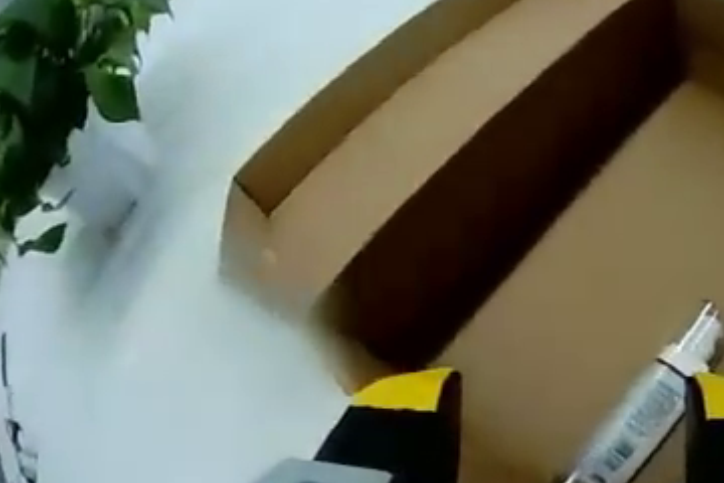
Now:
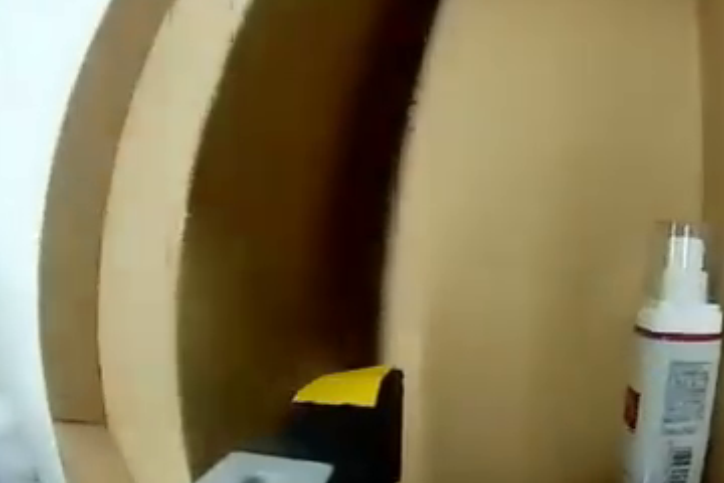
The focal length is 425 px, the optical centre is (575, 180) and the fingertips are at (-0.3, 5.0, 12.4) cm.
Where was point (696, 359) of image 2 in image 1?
[674, 388]
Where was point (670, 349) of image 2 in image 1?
[663, 372]
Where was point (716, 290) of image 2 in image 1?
[717, 362]
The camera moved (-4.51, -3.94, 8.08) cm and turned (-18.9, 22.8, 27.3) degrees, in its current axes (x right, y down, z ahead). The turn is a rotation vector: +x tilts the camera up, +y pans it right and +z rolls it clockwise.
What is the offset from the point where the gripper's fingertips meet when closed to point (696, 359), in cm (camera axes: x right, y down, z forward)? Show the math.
In image 1: (674, 388)
Lens distortion: significant, but it mostly cancels in the depth
With the camera's turn undone = (674, 388) rotated by (18.9, -22.8, -27.3) degrees = (550, 211)
Disparity in y = 211 - 359 = -148 px
Pixels from centre = 211 - 180 = 31 px
Depth = (focal length * move down - pixels from centre * move ahead) / disparity = (425 * (-3.94) - 31 * 8.08) / (-148) = (-1674.5 - 250.48) / (-148) = -1924.98 / (-148) = 13.0 cm
Right of the camera: about 4.1 cm
Down from the camera: about 6.0 cm
Offset = (right, down, depth) - fingertips = (4.1, 6.0, 13.0) - (-0.3, 5.0, 12.4) = (4.4, 1.0, 0.6) cm
Would the fingertips close on that exact spot? maybe
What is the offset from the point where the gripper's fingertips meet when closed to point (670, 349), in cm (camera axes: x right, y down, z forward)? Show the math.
In image 1: (663, 372)
Lens distortion: significant, but it mostly cancels in the depth
With the camera's turn undone = (663, 372) rotated by (18.9, -22.8, -27.3) degrees = (536, 204)
Disparity in y = 204 - 349 = -145 px
Pixels from centre = 204 - 180 = 24 px
Depth = (focal length * move down - pixels from centre * move ahead) / disparity = (425 * (-3.94) - 24 * 8.08) / (-145) = (-1674.5 - 193.92) / (-145) = -1868.42 / (-145) = 12.9 cm
Right of the camera: about 3.1 cm
Down from the camera: about 5.5 cm
Offset = (right, down, depth) - fingertips = (3.1, 5.5, 12.9) - (-0.3, 5.0, 12.4) = (3.4, 0.5, 0.5) cm
Would the fingertips close on that exact spot? maybe
